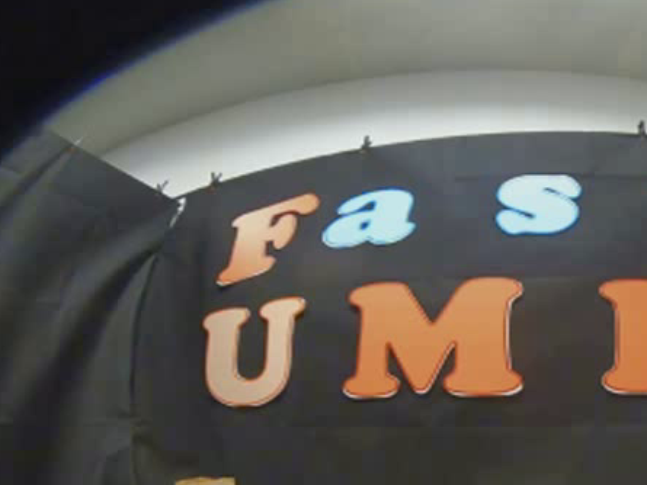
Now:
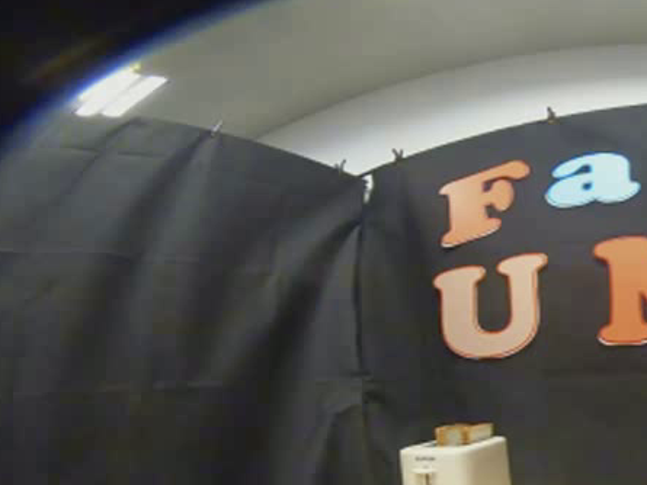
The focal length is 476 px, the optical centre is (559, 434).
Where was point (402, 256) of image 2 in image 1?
[183, 291]
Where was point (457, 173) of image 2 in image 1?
[254, 204]
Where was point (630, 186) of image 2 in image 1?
[405, 227]
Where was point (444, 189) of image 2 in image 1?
[237, 221]
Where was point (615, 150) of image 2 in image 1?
[405, 186]
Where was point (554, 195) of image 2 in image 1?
[331, 234]
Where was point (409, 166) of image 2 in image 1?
[219, 192]
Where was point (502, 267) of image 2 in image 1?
[264, 311]
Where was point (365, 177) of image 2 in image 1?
[179, 201]
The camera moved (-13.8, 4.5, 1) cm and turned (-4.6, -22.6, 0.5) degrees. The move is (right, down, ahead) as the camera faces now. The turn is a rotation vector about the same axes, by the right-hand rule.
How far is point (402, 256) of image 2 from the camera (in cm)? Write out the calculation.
In image 1: (183, 291)
Lens distortion: too large to triangulate
Estimated depth ≈ 111.0 cm
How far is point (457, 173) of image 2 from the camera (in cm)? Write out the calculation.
In image 1: (254, 204)
Lens distortion: too large to triangulate
Estimated depth ≈ 104.7 cm
